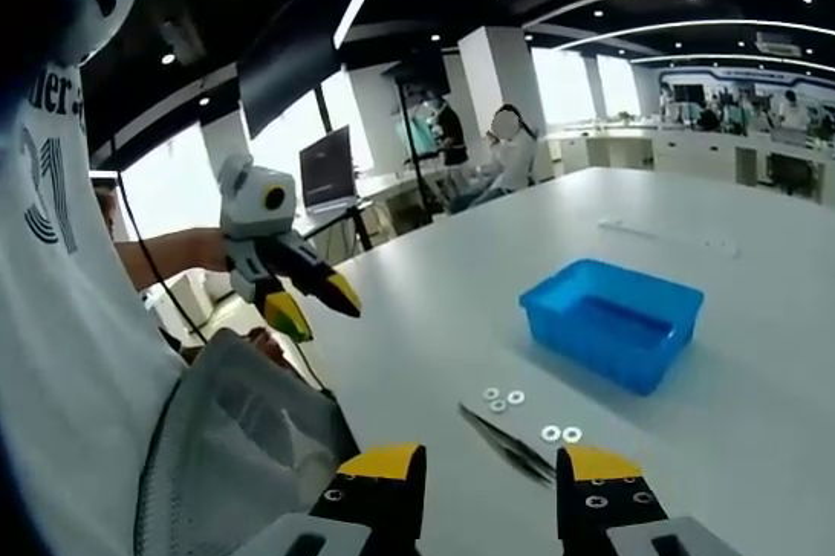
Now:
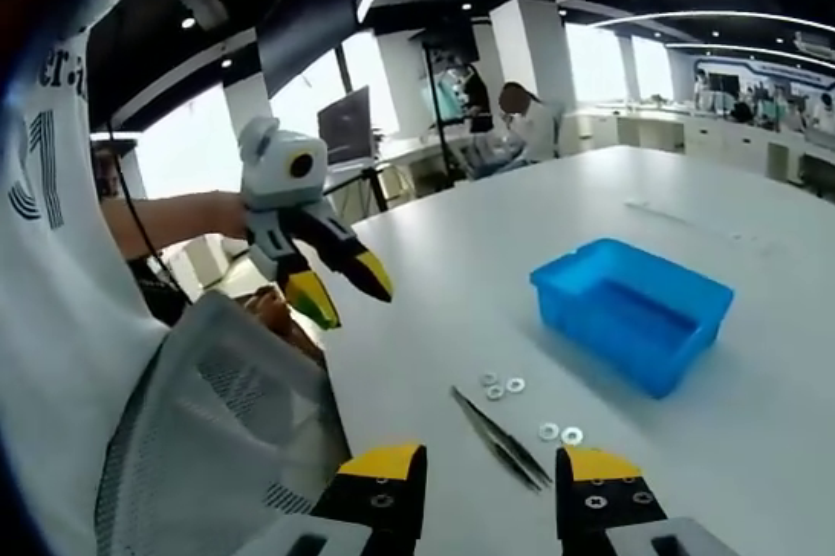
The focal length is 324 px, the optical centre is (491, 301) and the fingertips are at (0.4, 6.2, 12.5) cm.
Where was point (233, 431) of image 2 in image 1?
[254, 458]
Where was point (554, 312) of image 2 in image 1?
[543, 330]
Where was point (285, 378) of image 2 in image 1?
[298, 408]
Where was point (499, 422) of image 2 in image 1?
[506, 429]
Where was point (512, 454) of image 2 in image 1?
[523, 456]
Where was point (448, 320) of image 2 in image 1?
[446, 345]
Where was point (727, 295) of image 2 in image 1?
[698, 297]
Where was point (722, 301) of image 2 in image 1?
[694, 303]
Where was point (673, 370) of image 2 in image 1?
[656, 370]
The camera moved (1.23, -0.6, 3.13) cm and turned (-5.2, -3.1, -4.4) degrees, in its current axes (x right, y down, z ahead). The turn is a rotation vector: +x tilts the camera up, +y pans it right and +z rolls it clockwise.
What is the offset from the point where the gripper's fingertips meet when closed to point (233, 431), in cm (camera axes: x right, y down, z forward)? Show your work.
Match in image 1: (254, 458)
Lens distortion: too large to triangulate
Estimated depth ≈ 18.6 cm
Right of the camera ≈ -21.1 cm
Down from the camera ≈ 10.6 cm
Offset = (right, down, depth) - fingertips = (-21.1, 10.6, 18.6) - (0.4, 6.2, 12.5) = (-21.5, 4.4, 6.1) cm
Would closing now pinch that exact spot? no
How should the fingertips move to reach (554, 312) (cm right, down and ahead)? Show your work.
Match in image 1: (543, 330)
Lens distortion: small
Without the rotation = (543, 330) rotated by (5.2, 3.1, 4.4) degrees = (560, 305)
Disparity in y = 305 - 312 = -7 px, too small to triangulate
Estimated depth ≈ 30.4 cm
Right of the camera = (x - centre x) · depth / focal length = (554 - 491) · 30.4 / 324 = 5.9 cm
Down from the camera = (y - centre y) · depth / focal length = (312 - 301) · 30.4 / 324 = 1.0 cm
Offset = (right, down, depth) - fingertips = (5.9, 1.0, 30.4) - (0.4, 6.2, 12.5) = (5.5, -5.2, 17.9) cm
Would closing now pinch that exact spot? no
